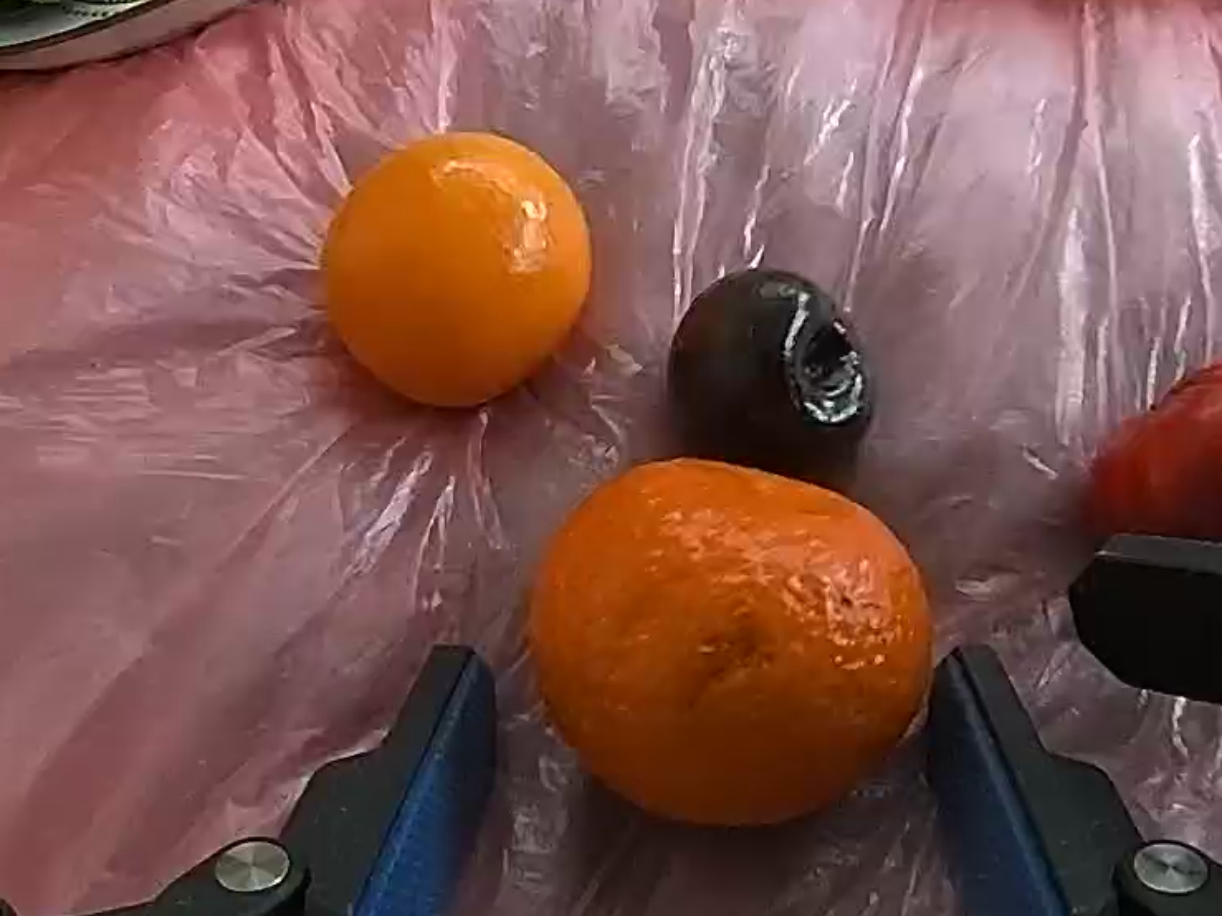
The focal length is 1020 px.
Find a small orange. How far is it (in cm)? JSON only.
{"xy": [455, 270], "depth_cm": 12.6}
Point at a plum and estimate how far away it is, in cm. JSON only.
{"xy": [769, 377], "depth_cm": 12.4}
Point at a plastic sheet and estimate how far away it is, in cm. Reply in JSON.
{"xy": [38, 452], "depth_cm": 12.0}
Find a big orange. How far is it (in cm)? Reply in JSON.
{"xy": [728, 642], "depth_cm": 9.5}
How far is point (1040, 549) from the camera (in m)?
0.13
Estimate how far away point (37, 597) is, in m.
0.11
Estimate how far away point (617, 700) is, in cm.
9.7
